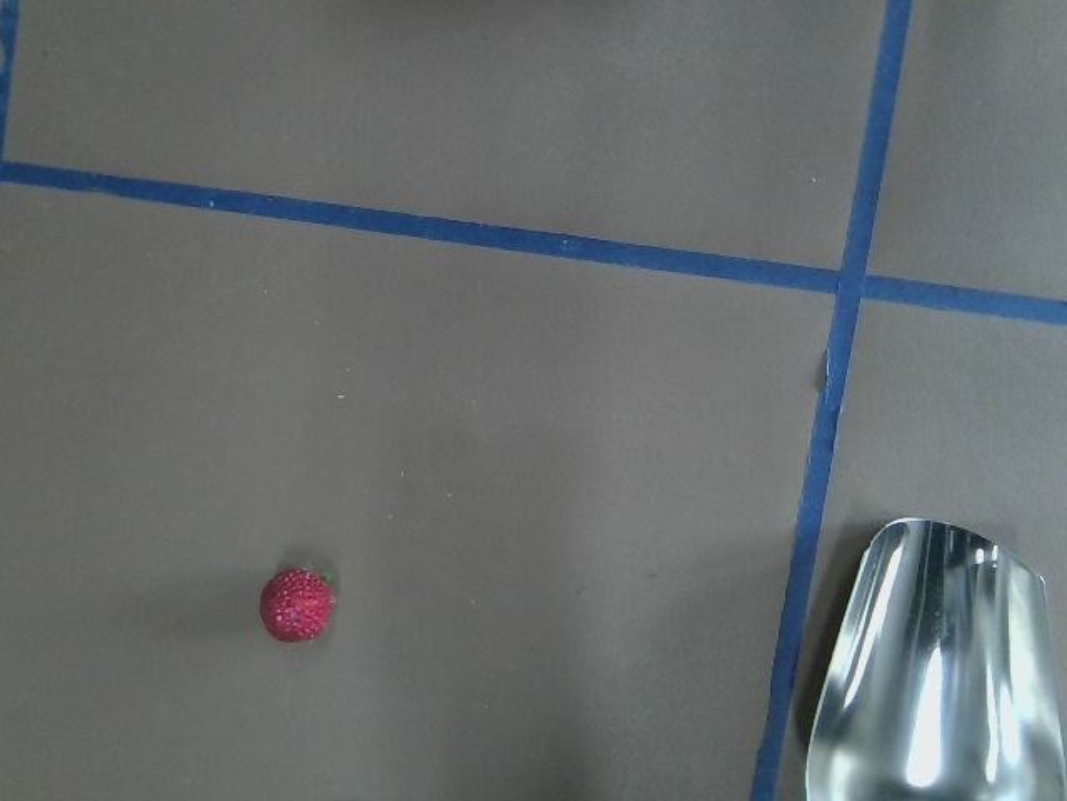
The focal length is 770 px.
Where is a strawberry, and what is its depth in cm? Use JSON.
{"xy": [297, 596], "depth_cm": 33.3}
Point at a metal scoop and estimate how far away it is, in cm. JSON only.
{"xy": [939, 708], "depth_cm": 31.3}
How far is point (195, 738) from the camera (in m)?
0.364
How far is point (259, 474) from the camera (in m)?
0.356
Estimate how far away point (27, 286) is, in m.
0.364
